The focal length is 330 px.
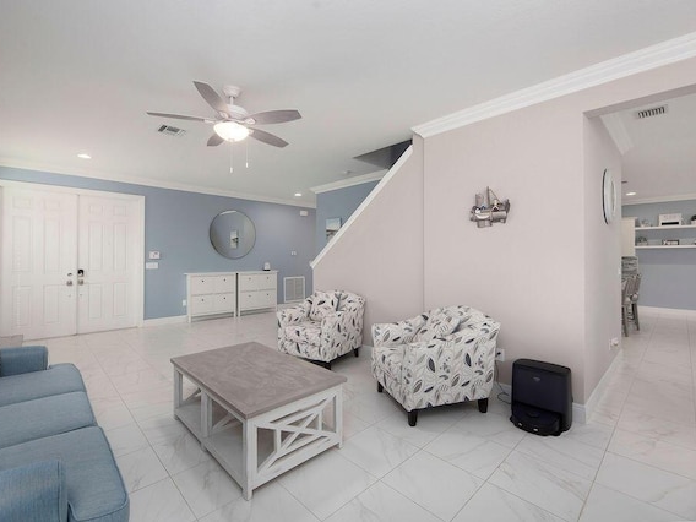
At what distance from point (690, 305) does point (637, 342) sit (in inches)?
138

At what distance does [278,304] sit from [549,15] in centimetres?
691

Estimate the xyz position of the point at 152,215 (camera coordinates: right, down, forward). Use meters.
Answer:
(-3.49, -0.82, 5.87)

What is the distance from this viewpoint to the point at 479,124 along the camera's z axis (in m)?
3.13

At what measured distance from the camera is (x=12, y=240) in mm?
4672

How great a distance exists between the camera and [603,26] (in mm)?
2009

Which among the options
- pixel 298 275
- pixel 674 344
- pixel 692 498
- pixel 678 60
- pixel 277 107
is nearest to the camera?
pixel 692 498

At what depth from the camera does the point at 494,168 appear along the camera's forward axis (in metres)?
3.02

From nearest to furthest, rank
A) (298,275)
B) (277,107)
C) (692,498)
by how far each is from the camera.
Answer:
(692,498)
(277,107)
(298,275)

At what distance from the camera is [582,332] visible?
2.58 metres

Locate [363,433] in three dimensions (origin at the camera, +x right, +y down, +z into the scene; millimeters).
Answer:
(111, 1255, 2422)

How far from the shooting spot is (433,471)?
2.00 meters

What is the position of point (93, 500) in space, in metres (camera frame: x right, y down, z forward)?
(-0.89, 0.83, 1.14)

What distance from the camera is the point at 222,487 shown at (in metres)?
1.85

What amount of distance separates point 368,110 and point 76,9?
7.06 feet

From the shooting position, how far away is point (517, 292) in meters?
2.90

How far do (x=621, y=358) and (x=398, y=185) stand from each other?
11.2 ft

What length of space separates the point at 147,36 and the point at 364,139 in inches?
91.9

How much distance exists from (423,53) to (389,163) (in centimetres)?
290

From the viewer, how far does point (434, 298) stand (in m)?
3.45

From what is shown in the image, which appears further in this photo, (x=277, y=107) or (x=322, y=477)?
(x=277, y=107)

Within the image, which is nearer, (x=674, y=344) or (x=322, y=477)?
(x=322, y=477)

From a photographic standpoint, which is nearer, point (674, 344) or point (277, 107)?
point (277, 107)
